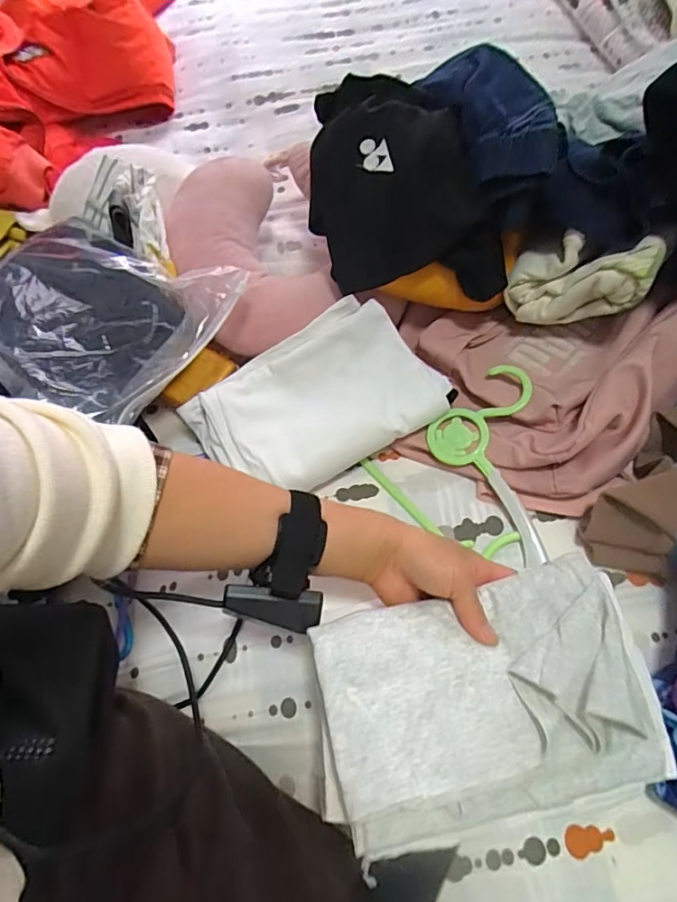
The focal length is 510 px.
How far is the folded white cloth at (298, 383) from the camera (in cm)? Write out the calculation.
Edge pixels: (208, 457), (397, 332)
True size ~ 22.0 cm
Size in pixels = sqrt((397 - 208)**2 + (457 - 332)**2) = 227 px
Depth = focal length * true size / size in pixels = 510 * 22.0 / 227 = 49.4 cm
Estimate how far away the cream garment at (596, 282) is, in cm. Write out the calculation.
Edge pixels: (507, 279), (655, 278)
True size ~ 14.5 cm
Size in pixels = sqrt((655 - 507)**2 + (279 - 278)**2) = 148 px
Depth = focal length * true size / size in pixels = 510 * 14.5 / 148 = 50.0 cm
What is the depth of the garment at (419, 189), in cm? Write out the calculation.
Edge pixels: (375, 75), (375, 289)
True size ~ 22.0 cm
Size in pixels = 289 - 75 = 214 px
Depth = focal length * true size / size in pixels = 510 * 22.0 / 214 = 52.4 cm
